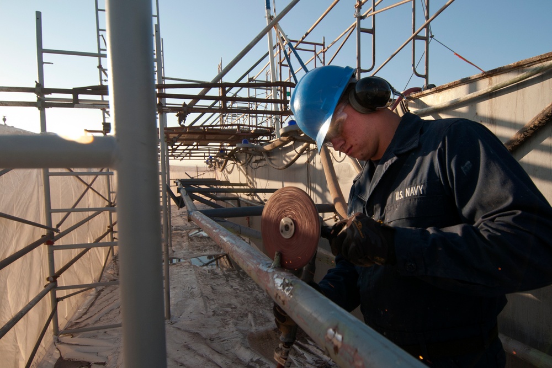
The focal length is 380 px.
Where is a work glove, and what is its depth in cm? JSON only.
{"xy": [363, 241], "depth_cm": 77.3}
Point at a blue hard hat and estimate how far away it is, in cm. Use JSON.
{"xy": [318, 99], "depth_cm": 110.0}
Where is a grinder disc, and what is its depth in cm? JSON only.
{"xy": [290, 227], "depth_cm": 88.3}
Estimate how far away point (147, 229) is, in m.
0.55
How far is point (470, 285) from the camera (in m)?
0.77
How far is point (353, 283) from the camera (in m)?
1.23
